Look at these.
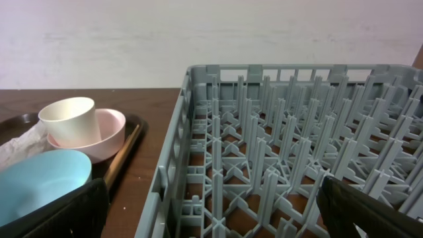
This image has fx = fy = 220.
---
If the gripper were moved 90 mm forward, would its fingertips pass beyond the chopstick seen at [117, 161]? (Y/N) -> N.
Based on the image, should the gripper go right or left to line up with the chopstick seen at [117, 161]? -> left
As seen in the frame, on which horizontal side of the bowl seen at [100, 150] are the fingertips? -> right
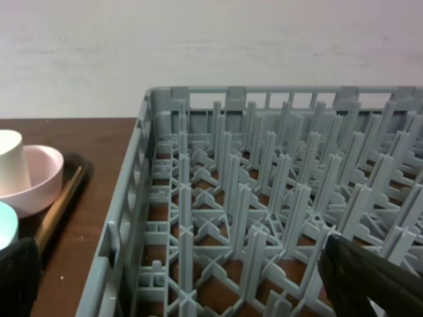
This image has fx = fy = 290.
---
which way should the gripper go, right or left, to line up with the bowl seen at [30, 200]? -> left
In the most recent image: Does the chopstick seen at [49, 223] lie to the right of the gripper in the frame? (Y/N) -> N.
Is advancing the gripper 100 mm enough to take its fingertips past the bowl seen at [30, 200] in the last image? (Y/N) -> N.
